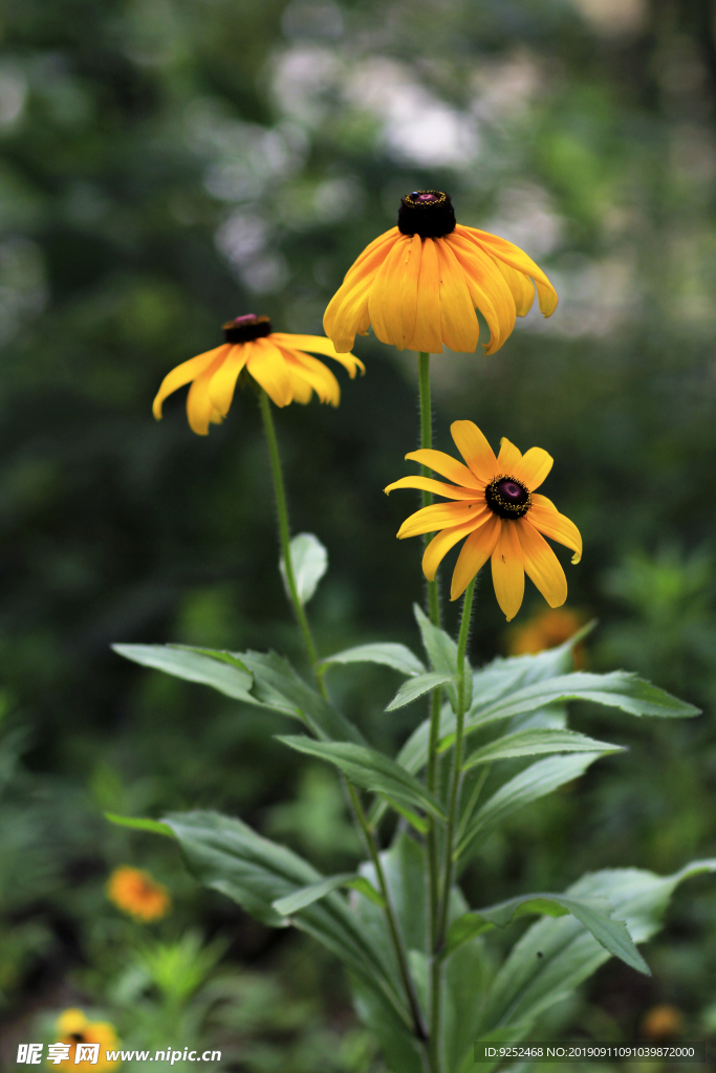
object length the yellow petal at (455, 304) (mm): 35
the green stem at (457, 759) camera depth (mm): 369
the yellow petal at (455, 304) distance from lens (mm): 306
